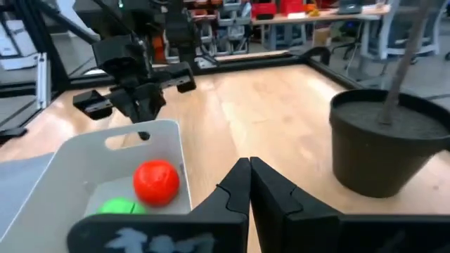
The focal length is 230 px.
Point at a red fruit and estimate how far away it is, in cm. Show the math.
Location: (155, 178)
Edges: (156, 160), (156, 206)
Apparent size = 206 - 160 = 46 px
Actual size ≈ 5.1 cm
Depth = focal length · actual size / apparent size = 230 · 5.1 / 46 = 25.5 cm
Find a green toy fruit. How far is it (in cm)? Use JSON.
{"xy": [117, 206], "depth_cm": 21.5}
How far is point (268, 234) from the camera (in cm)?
7.4
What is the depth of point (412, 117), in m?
0.253
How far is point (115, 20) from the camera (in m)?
0.309
